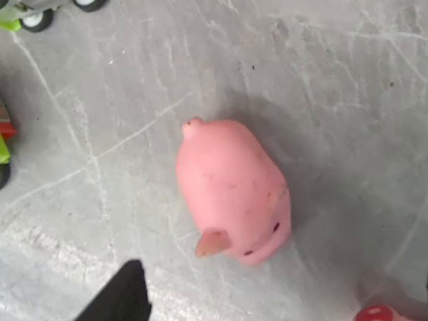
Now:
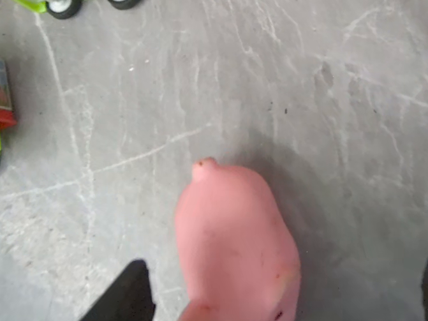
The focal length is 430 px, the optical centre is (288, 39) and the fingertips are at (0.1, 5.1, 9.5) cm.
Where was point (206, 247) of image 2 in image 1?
[208, 187]
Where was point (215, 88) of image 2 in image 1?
[189, 62]
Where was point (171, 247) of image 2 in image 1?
[178, 201]
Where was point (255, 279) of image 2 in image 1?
[252, 202]
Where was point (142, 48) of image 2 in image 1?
[117, 42]
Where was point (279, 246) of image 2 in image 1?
[266, 173]
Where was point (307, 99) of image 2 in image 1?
[270, 53]
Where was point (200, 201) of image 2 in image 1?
[195, 153]
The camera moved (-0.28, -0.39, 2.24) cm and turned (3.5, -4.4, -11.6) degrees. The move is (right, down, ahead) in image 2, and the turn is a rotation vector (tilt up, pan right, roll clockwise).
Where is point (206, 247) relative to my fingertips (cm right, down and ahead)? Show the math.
In image 1: (208, 187)
Lens distortion: small
With the camera's turn undone = (208, 187) rotated by (-3.5, 4.4, 11.6) degrees = (209, 198)
Parallax in y = 198 − 247 = -49 px
Pixels from centre = 198 − 39 = 159 px
Depth = (focal length × move down − pixels from centre × move ahead) ÷ parallax = (430 × (-0.39) − 159 × 2.24) ÷ (-49) = (-167.7 − 356.16) ÷ (-49) = -523.86 ÷ (-49) = 10.7 cm
Right of the camera ≈ -2.0 cm
Down from the camera ≈ 4.8 cm
From the fingertips = (right, down, depth) − fingertips = (-2.0, 4.8, 10.7) − (0.1, 5.1, 9.5) = (-2.1, -0.3, 1.2) cm
Is that point where the fingertips would close? maybe
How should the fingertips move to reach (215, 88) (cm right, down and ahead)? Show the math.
In image 1: (189, 62)
Lens distortion: small
With the camera's turn undone = (189, 62) rotated by (-3.5, 4.4, 11.6) degrees = (218, 71)
Parallax in y = 71 − 88 = -17 px
Pixels from centre = 71 − 39 = 32 px
Depth = (focal length × move down − pixels from centre × move ahead) ÷ parallax = (430 × (-0.39) − 32 × 2.24) ÷ (-17) = (-167.7 − 71.68) ÷ (-17) = -239.38 ÷ (-17) = 14.1 cm
Right of the camera = (x − centre x) × depth ÷ focal length = (215 − 288) × 14.1 ÷ 430 = -2.4 cm
Down from the camera = (y − centre y) × depth ÷ focal length = (88 − 39) × 14.1 ÷ 430 = 1.6 cm
From the fingertips = (right, down, depth) − fingertips = (-2.4, 1.6, 14.1) − (0.1, 5.1, 9.5) = (-2.5, -3.5, 4.6) cm
Is that point where the fingertips would close? no
